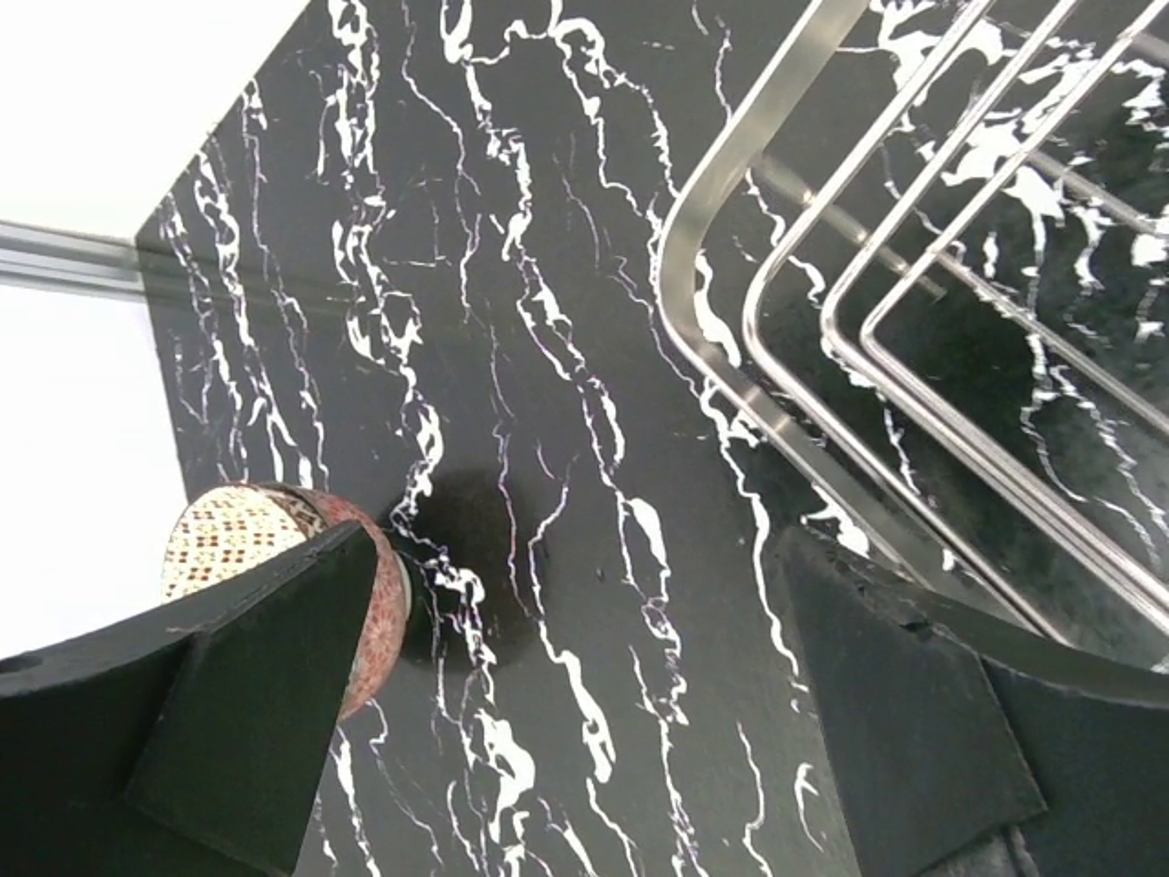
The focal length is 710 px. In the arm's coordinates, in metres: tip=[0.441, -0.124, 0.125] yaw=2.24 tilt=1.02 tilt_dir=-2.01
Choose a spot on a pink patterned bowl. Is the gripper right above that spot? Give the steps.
Pink patterned bowl: at (380, 631)
Going straight down, the gripper lands at: (773, 504)
Gap right in the image ≈ -0.154 m
Gap up in the image ≈ -0.061 m
Image right, in the arm's axes = (cos(yaw), sin(yaw)) = (cos(2.24), sin(2.24)) = (-0.620, 0.784)
Image up, in the arm's axes = (-sin(yaw), cos(yaw)) = (-0.784, -0.620)
Move = gap right · image right + gap up · image up = -0.154 · (-0.620, 0.784) + (-0.061) · (-0.784, -0.620) = (0.143, -0.083) m
Goal = tip + move = (0.441, -0.124) + (0.143, -0.083) = (0.584, -0.207) m
Distance to move = √(0.143² + (-0.083)²) = 0.165 m
Lined up (within 0.02 m)? 0.165 ≥ 0.02, so no
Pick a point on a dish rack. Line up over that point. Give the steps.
Dish rack: at (859, 274)
Going straight down, the gripper lands at: (773, 504)
Gap right in the image ≈ 0.028 m
Gap up in the image ≈ 0.074 m
Image right, in the arm's axes = (cos(yaw), sin(yaw)) = (cos(2.24), sin(2.24)) = (-0.620, 0.784)
Image up, in the arm's axes = (-sin(yaw), cos(yaw)) = (-0.784, -0.620)
Move = gap right · image right + gap up · image up = 0.028 · (-0.620, 0.784) + 0.074 · (-0.784, -0.620) = (-0.075, -0.024) m
Goal = tip + move = (0.441, -0.124) + (-0.075, -0.024) = (0.366, -0.148) m
Distance to move = √((-0.075)² + (-0.024)²) = 0.079 m
Already lined up (within 0.02 m)? 0.079 ≥ 0.02, so no
